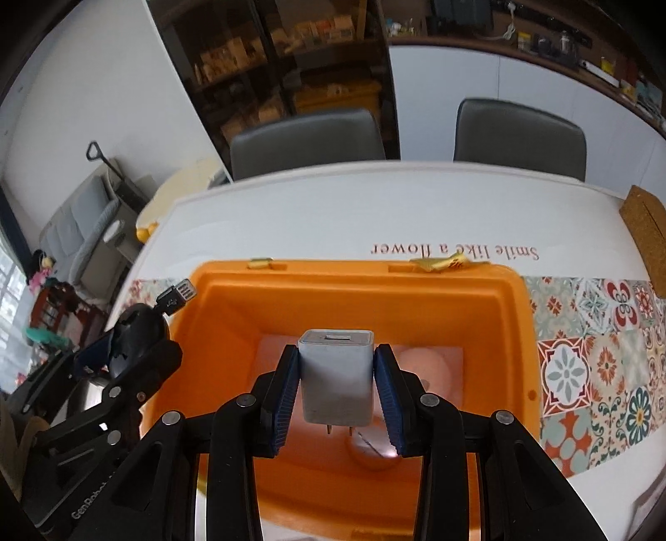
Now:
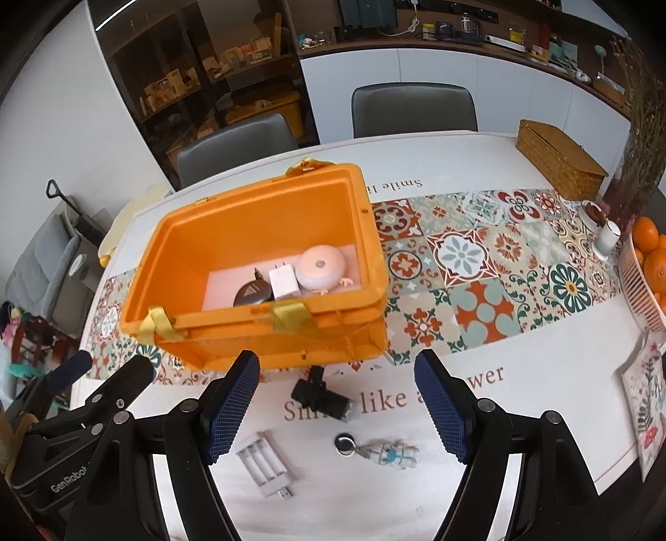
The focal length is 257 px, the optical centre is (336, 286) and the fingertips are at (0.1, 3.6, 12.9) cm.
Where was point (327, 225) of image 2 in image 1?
[443, 327]
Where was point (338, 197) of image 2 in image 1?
[481, 309]
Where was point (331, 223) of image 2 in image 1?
[450, 326]
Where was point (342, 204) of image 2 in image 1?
[484, 317]
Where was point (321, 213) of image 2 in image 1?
[445, 318]
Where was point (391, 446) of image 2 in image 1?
out of view
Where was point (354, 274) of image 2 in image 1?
[455, 395]
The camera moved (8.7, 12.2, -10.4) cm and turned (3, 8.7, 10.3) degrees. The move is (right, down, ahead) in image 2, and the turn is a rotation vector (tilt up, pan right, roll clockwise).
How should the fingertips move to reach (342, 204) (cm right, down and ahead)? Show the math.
Match in image 1: (484, 317)
Lens distortion: large, but it mostly cancels out here
Corrected for the turn = (484, 317) rotated by (-3, -8.7, -10.3) degrees = (441, 306)
Parallax in y = 306 - 204 = 102 px
Pixels from centre = 306 - 286 = 20 px
Depth = (focal length × move down - pixels from centre × move ahead) / parallax = (257 × 12.2 - 20 × (-10.4)) / 102 = (3135.4 - (-208)) / 102 = 3343.4 / 102 = 32.8 cm
Right of the camera ≈ 0.8 cm
Down from the camera ≈ -10.9 cm
From the fingertips = (right, down, depth) - fingertips = (0.8, -10.9, 32.8) - (0.1, 3.6, 12.9) = (0.7, -14.5, 19.9) cm
Is that point where the fingertips would close? no
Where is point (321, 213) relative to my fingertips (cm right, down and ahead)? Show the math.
Match in image 1: (445, 318)
Lens distortion: small
Corrected for the turn = (445, 318) rotated by (-3, -8.7, -10.3) degrees = (407, 314)
Parallax in y = 314 - 213 = 101 px
Pixels from centre = 314 - 286 = 28 px
Depth = (focal length × move down - pixels from centre × move ahead) / parallax = (257 × 12.2 - 28 × (-10.4)) / 101 = (3135.4 - (-291.2)) / 101 = 3426.6 / 101 = 33.9 cm
Right of the camera ≈ -2.2 cm
Down from the camera ≈ -10.0 cm
From the fingertips = (right, down, depth) - fingertips = (-2.2, -10.0, 33.9) - (0.1, 3.6, 12.9) = (-2.3, -13.6, 21.0) cm
Is that point where the fingertips would close? no
